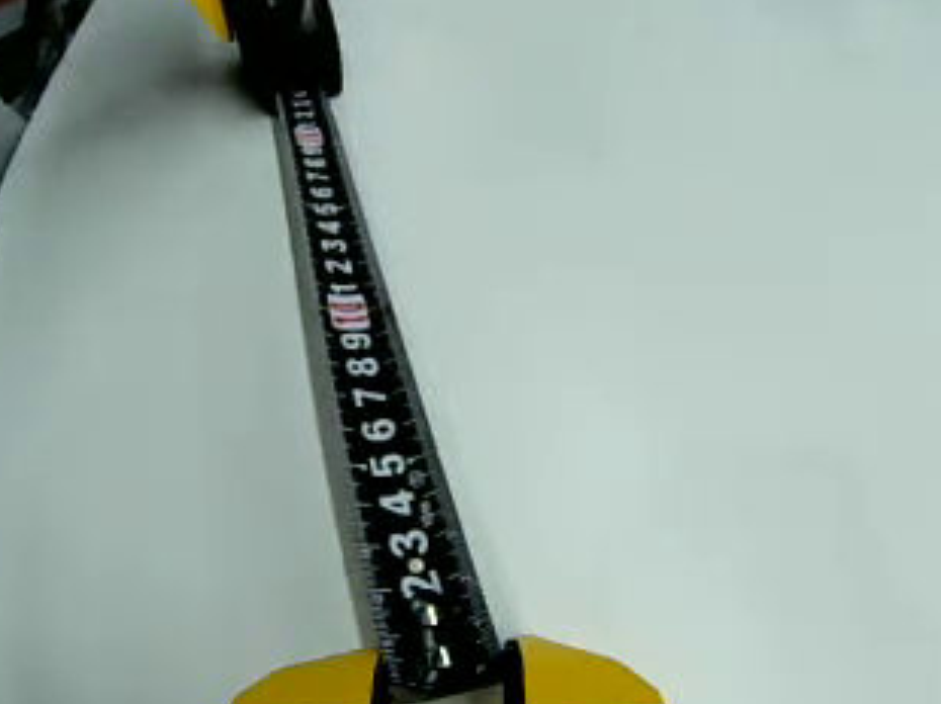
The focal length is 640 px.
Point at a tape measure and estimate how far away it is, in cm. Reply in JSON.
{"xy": [435, 635], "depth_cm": 11.6}
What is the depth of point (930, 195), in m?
0.207
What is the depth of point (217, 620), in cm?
13.3
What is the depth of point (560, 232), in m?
0.205
